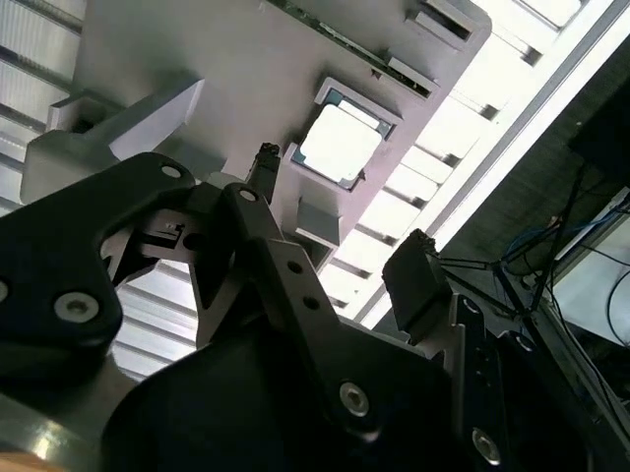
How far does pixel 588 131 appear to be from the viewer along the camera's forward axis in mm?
1070

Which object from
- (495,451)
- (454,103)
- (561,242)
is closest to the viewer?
(495,451)

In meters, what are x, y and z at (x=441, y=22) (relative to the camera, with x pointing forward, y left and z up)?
(0.208, -0.069, 0.114)

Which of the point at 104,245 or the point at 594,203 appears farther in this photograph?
the point at 594,203

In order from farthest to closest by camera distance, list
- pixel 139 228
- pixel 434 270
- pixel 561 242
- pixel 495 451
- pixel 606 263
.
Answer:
pixel 606 263 > pixel 561 242 > pixel 434 270 > pixel 139 228 > pixel 495 451

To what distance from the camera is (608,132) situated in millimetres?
1057

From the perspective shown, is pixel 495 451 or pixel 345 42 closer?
pixel 495 451

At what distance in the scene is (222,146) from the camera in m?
0.273

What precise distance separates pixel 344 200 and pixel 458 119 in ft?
0.316

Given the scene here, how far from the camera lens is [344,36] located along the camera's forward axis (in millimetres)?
226

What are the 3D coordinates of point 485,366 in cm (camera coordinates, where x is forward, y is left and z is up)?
(8.8, -3.9, -3.0)

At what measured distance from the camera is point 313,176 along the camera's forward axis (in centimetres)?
27.0

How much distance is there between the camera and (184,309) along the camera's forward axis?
0.370 meters

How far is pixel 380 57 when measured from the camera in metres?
0.238

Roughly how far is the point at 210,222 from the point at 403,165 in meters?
0.209

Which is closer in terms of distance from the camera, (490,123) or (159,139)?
(159,139)

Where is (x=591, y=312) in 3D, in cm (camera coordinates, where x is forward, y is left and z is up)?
(128.5, -92.5, -26.0)

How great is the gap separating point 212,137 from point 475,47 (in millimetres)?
178

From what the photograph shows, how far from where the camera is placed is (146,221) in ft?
0.304

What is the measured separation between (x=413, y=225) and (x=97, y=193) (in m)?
0.260

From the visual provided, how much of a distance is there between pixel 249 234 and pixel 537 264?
4.567 feet

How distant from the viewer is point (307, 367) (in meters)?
0.066
